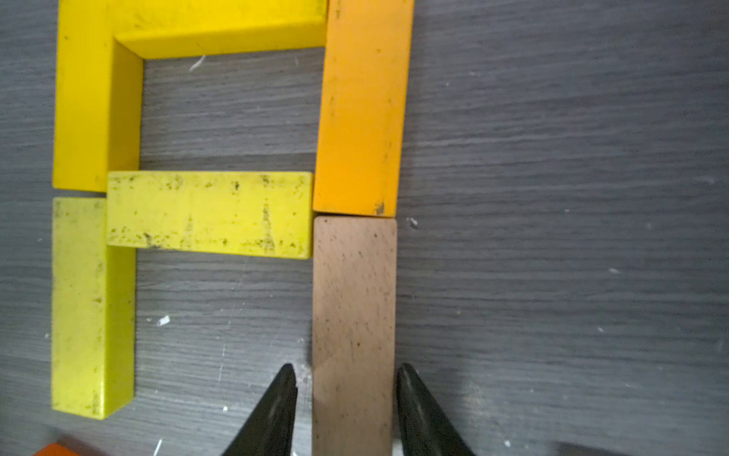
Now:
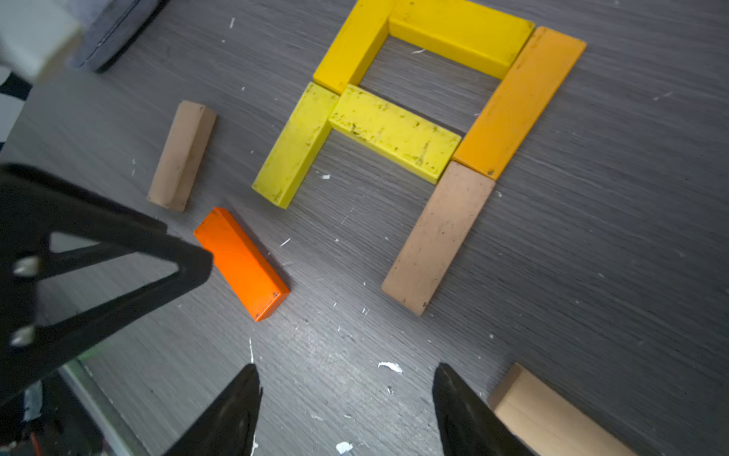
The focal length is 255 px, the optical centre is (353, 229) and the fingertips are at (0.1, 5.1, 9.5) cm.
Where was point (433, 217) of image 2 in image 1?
[332, 325]
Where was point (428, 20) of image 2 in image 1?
[172, 10]
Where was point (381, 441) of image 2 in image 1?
out of view
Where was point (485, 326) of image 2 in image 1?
[490, 433]
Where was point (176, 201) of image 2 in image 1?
out of view
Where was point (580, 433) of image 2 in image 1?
out of view
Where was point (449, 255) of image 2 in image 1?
[385, 374]
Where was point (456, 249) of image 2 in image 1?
[392, 357]
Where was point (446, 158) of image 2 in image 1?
[305, 219]
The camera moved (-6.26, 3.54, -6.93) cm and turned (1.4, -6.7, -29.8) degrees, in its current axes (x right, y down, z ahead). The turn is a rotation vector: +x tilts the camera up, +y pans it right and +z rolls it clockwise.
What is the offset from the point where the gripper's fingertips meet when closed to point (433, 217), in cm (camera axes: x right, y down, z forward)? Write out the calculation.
In image 1: (332, 325)
Lens distortion: small
Without the rotation = (332, 325) rotated by (-1.4, 6.7, 29.8) degrees = (314, 315)
Shift in x = 314 - 433 = -119 px
Pixels from centre = 314 - 353 = -39 px
Depth = (focal length · move right - pixels from centre · move ahead) / shift = (255 · (-6.26) - (-39) · (-6.93)) / (-119) = (-1596.3 - 270.27) / (-119) = -1866.57 / (-119) = 15.7 cm
Right of the camera = (x - centre x) · depth / focal length = (433 - 353) · 15.7 / 255 = 4.9 cm
Down from the camera = (y - centre y) · depth / focal length = (217 - 229) · 15.7 / 255 = -0.7 cm
From the fingertips = (right, down, depth) - fingertips = (4.9, -0.7, 15.7) - (0.1, 5.1, 9.5) = (4.8, -5.8, 6.2) cm
If I closed now, would that point be between the fingertips? no
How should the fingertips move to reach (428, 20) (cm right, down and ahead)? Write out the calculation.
In image 1: (172, 10)
Lens distortion: small
Without the rotation = (172, 10) rotated by (-1.4, 6.7, 29.8) degrees = (334, -19)
Shift in x = 334 - 428 = -94 px
Pixels from centre = 334 - 353 = -19 px
Depth = (focal length · move right - pixels from centre · move ahead) / shift = (255 · (-6.26) - (-19) · (-6.93)) / (-94) = (-1596.3 - 131.67) / (-94) = -1727.97 / (-94) = 18.4 cm
Right of the camera ≈ 5.5 cm
Down from the camera ≈ -14.1 cm
From the fingertips = (right, down, depth) - fingertips = (5.5, -14.1, 18.4) - (0.1, 5.1, 9.5) = (5.4, -19.2, 8.9) cm
If I closed now, would that point be between the fingertips? no
